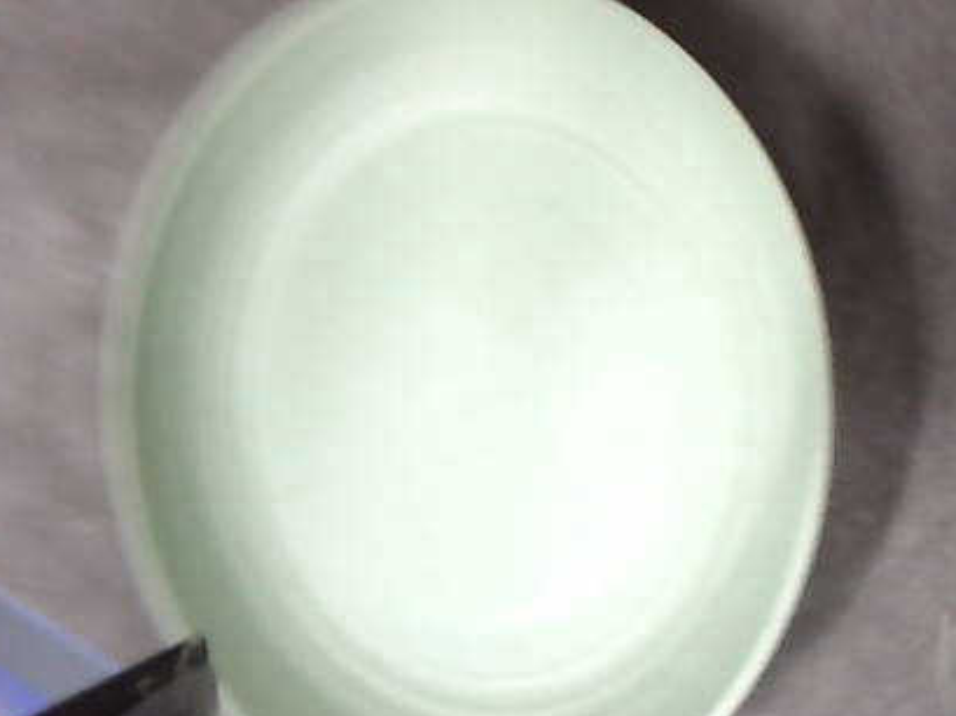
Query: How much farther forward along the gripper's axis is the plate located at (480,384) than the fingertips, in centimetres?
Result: Close to 13.8 centimetres.
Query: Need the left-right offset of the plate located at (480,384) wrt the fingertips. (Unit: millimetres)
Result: 27 millimetres left.
